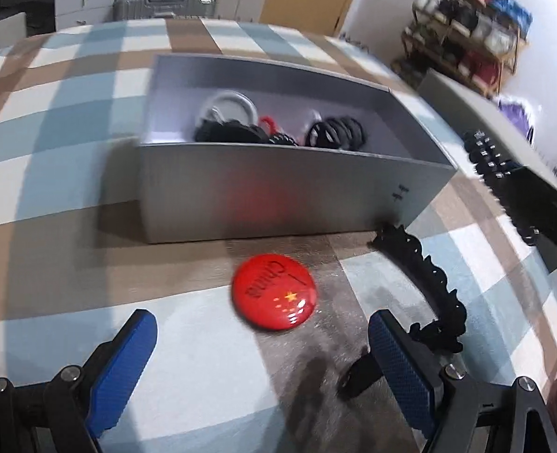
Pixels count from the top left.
> I'm trying to figure out if the surface at 269,224 or the surface at 285,115 is closer to the camera. Which?
(1) the surface at 269,224
(2) the surface at 285,115
(1) the surface at 269,224
> camera to the surface at 112,431 distance pls
(1) 1.5 inches
(2) 3.3 inches
(3) 0.7 inches
(2) 3.3 inches
> The surface at 355,39 vs the surface at 456,223: how much deeper into the scene is the first?
(1) 152.6 inches
(2) 69.7 inches
(3) 225.9 inches
(4) 103.1 inches
(2) 69.7 inches
> Is the gap between the camera and the surface at 338,137 smaller than 5 inches?
(1) No
(2) Yes
(1) No
> How far into the scene is the surface at 22,276, counting from the camera?
(1) 7.7 inches
(2) 2.2 inches
(3) 4.1 inches
(4) 1.2 inches
(3) 4.1 inches
> How far is the surface at 269,224 from the surface at 355,39?
(1) 685.8 inches
(2) 99.7 inches
(3) 189.6 inches
(4) 360.6 inches
(2) 99.7 inches
